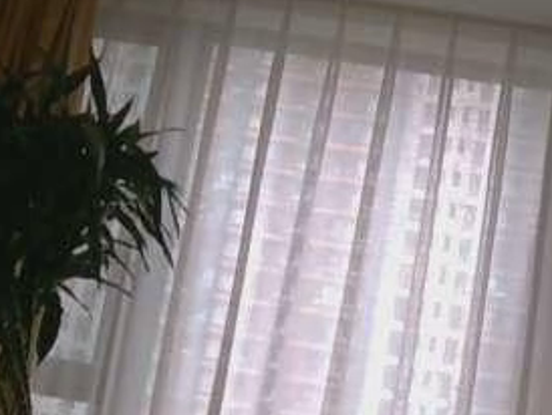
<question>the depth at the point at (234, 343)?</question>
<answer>2.52 m.</answer>
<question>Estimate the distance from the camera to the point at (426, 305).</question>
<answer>2.47 m.</answer>
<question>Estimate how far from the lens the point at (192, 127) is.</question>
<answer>2.73 m.</answer>
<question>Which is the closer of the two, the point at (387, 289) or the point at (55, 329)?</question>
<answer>The point at (55, 329).</answer>
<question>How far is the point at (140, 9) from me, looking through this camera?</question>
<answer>2.85 m.</answer>
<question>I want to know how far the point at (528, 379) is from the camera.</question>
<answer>2.38 m.</answer>
